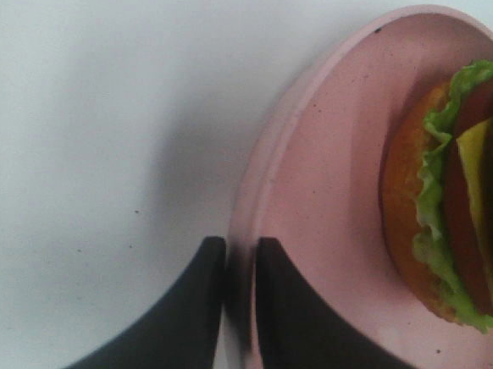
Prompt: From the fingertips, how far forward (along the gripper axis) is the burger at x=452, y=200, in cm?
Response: 2.7

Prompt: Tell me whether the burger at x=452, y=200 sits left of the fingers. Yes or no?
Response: No

